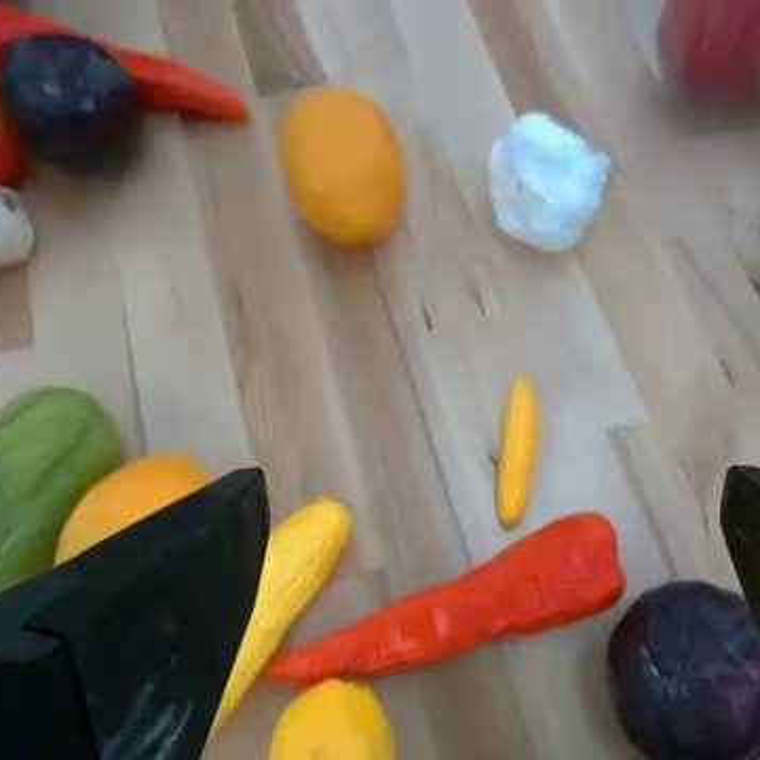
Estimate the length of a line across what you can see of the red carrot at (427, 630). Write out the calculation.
True span ≈ 12.9 cm
Endpoints: (299, 686), (617, 549)
Span in pixels = √((617 − 299)² + (686 − 549)²) = 346 px
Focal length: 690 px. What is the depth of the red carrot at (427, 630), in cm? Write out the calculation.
Distance from the camera = focal length × true span / span in pixels = 690 × 12.9 / 346 = 25.7 cm
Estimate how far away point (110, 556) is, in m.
0.074
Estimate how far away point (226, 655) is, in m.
0.091
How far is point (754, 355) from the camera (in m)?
0.322
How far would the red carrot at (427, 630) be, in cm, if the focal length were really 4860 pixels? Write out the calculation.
Distance from the camera = focal length × true span / span in pixels = 4860 × 12.9 / 346 = 181.2 cm
